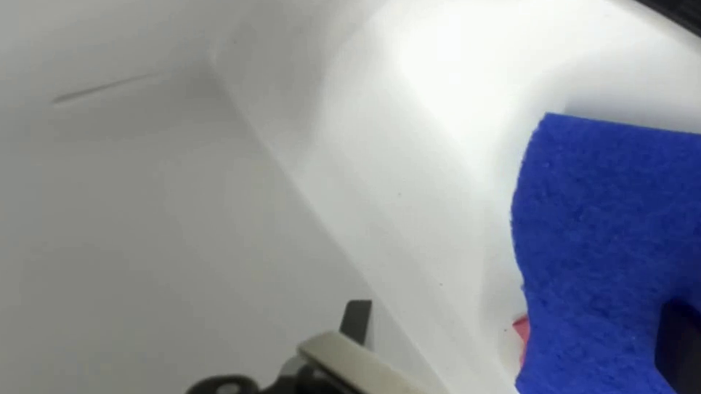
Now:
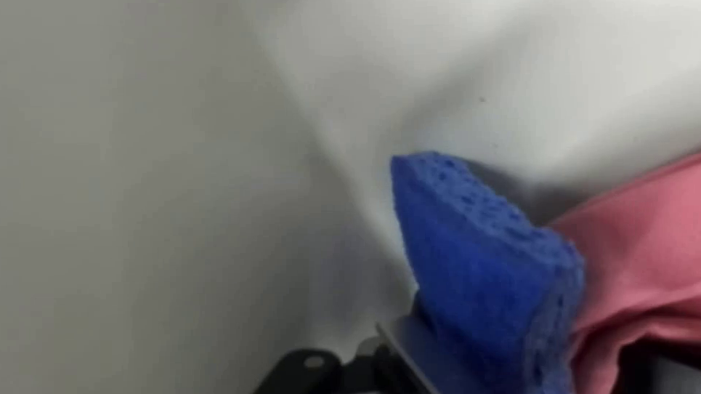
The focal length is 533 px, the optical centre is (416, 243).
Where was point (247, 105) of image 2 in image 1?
[282, 206]
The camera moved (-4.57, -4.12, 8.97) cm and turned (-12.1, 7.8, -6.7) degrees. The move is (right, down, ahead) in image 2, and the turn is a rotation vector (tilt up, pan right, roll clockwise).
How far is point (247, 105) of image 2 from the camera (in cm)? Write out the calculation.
Match in image 1: (282, 206)
Lens distortion: small
Without the rotation = (282, 206) rotated by (12.1, -7.8, 6.7) degrees = (207, 63)
Parallax in y = 63 − 105 = -42 px
Pixels from centre = 63 − 243 = -180 px
Depth = (focal length × move down − pixels from centre × move ahead) / parallax = (533 × (-4.12) − (-180) × 8.97) / (-42) = (-2195.96 − (-1614.6)) / (-42) = -581.36 / (-42) = 13.8 cm
